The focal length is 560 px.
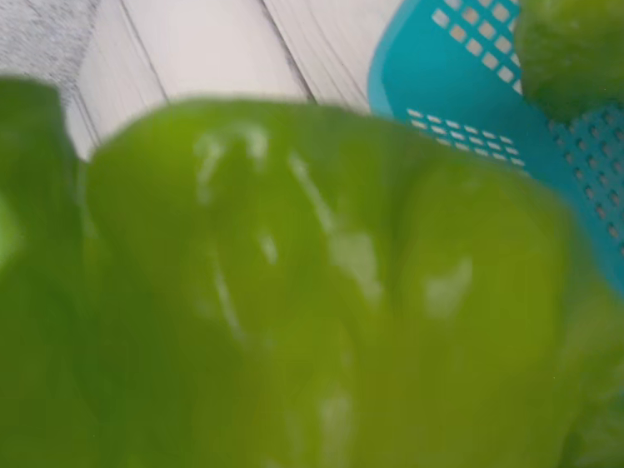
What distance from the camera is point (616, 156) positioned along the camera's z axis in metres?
0.314

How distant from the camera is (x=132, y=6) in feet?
1.820

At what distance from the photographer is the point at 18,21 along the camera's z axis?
55.8cm

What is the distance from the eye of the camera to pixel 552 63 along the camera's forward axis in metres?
0.280

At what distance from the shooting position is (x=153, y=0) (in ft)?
1.810

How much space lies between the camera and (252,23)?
0.562m
